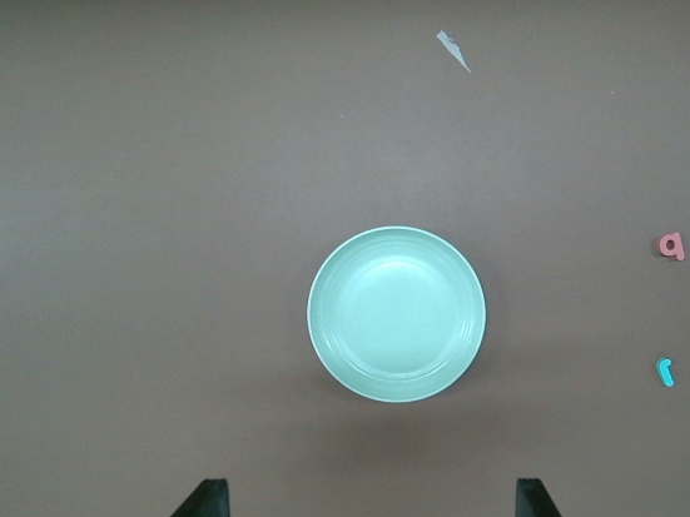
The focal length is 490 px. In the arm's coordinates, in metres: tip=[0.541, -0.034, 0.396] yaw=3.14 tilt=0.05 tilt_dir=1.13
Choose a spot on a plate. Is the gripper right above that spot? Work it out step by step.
Plate: pixel (396, 316)
Where the gripper would land: (403, 314)
Offset right in the image: about -0.007 m
Offset up in the image: about -0.002 m
Image right, in the arm's axes = (cos(yaw), sin(yaw)) = (cos(3.14), sin(3.14)) = (-1.000, 0.002)
Image up, in the arm's axes = (-sin(yaw), cos(yaw)) = (-0.002, -1.000)
Move = offset right * image right + offset up * image up = -0.007 * (-1.000, 0.002) + (-0.002) * (-0.002, -1.000) = (0.007, 0.002) m
Target = tip + move = (0.541, -0.034) + (0.007, 0.002) = (0.548, -0.032) m
Length of the move = sqrt(0.007^2 + 0.002^2) = 0.007 m
Lined up (within 0.02 m)? 0.007 < 0.02, so yes
